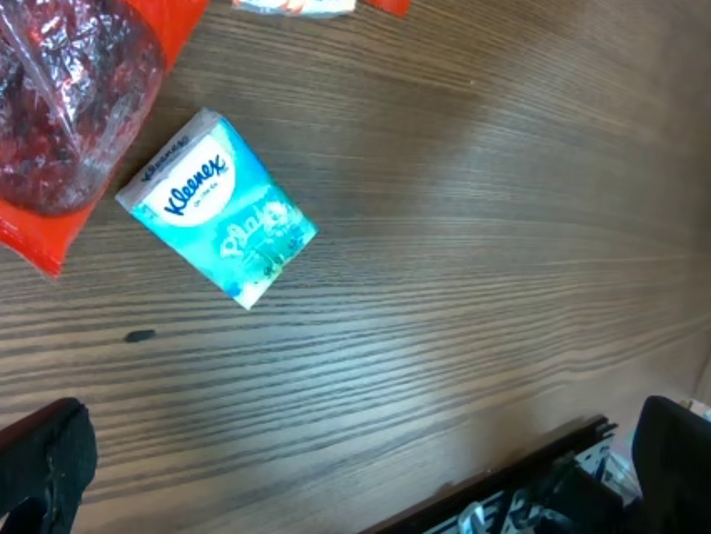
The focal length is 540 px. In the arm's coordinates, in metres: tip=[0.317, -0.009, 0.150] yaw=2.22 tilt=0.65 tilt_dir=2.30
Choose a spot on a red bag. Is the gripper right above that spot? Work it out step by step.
Red bag: at (9, 34)
Going straight down, the gripper lands at: (127, 200)
Gap right in the image ≈ -0.030 m
Gap up in the image ≈ 0.060 m
Image right, in the arm's axes = (cos(yaw), sin(yaw)) = (cos(2.22), sin(2.22)) = (-0.605, 0.797)
Image up, in the arm's axes = (-sin(yaw), cos(yaw)) = (-0.797, -0.605)
Move = gap right × image right + gap up × image up = -0.030 × (-0.605, 0.797) + 0.060 × (-0.797, -0.605) = (-0.030, -0.060) m
Target = tip + move = (0.317, -0.009) + (-0.030, -0.060) = (0.287, -0.069) m
Distance to move = √((-0.030)² + (-0.060)²) = 0.067 m
Lined up (within 0.02 m)? 0.067 ≥ 0.02, so no
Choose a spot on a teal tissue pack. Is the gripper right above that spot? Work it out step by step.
Teal tissue pack: at (206, 199)
Going straight down, the gripper lands at: (127, 200)
Gap right in the image ≈ 0.027 m
Gap up in the image ≈ -0.003 m
Image right, in the arm's axes = (cos(yaw), sin(yaw)) = (cos(2.22), sin(2.22)) = (-0.605, 0.797)
Image up, in the arm's axes = (-sin(yaw), cos(yaw)) = (-0.797, -0.605)
Move = gap right × image right + gap up × image up = 0.027 × (-0.605, 0.797) + (-0.003) × (-0.797, -0.605) = (-0.014, 0.023) m
Target = tip + move = (0.317, -0.009) + (-0.014, 0.023) = (0.303, 0.014) m
Distance to move = √((-0.014)² + 0.023²) = 0.027 m
Lined up (within 0.02 m)? 0.027 ≥ 0.02, so no
